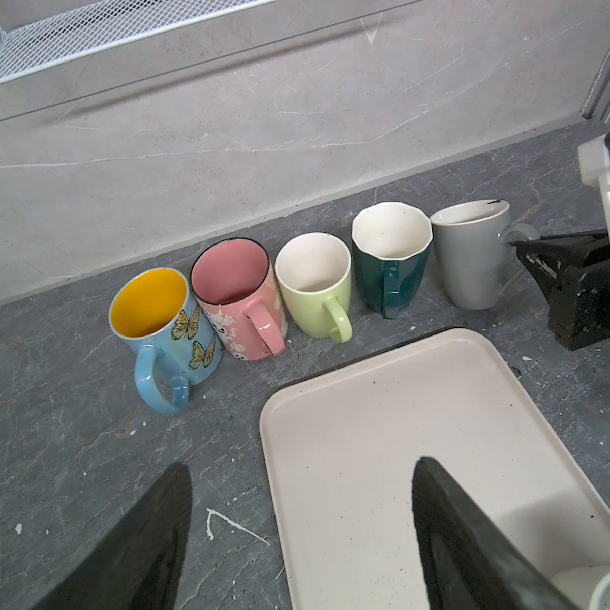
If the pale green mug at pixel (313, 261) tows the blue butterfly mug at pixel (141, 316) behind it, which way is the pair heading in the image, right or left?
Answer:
right
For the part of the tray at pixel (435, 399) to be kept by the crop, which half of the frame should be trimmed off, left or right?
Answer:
left
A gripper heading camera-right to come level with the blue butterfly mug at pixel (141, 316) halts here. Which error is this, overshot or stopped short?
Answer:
overshot
